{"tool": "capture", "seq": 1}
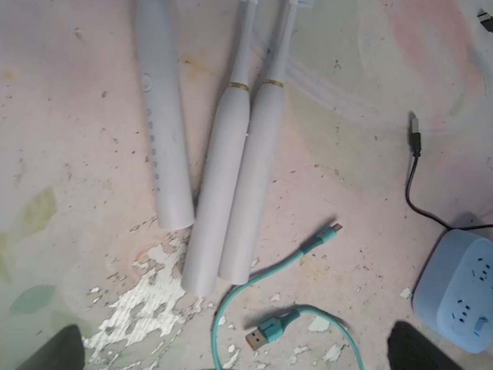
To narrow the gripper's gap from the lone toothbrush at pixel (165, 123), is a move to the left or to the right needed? left
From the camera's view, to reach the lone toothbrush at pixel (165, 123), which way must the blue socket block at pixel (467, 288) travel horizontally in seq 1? left
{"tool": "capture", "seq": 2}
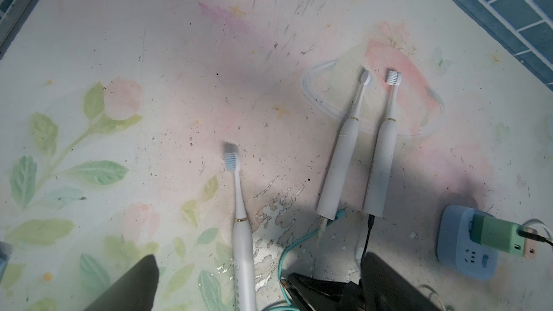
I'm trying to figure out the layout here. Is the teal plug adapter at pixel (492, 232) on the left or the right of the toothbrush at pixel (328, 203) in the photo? right
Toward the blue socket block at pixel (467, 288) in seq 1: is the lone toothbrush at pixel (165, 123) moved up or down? down
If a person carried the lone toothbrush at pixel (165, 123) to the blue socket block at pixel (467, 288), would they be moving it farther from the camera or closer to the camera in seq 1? farther
